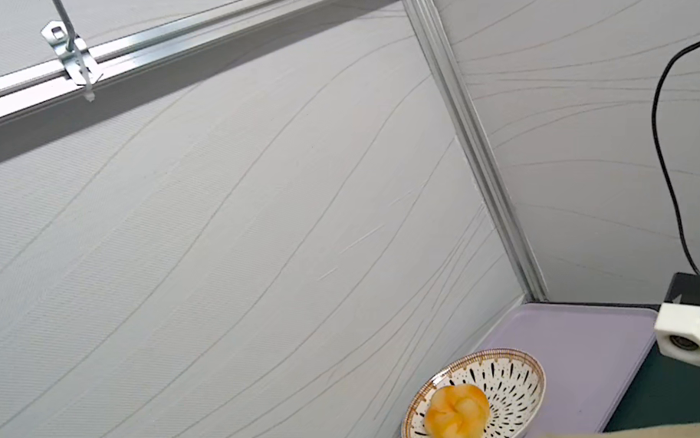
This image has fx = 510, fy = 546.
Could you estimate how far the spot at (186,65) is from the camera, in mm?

around 632 millimetres

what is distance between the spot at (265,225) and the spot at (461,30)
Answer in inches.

around 16.7 inches

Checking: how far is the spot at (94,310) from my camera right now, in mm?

around 559 millimetres

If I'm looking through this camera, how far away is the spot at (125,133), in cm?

around 59.0 centimetres

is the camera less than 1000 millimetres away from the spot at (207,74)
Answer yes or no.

yes

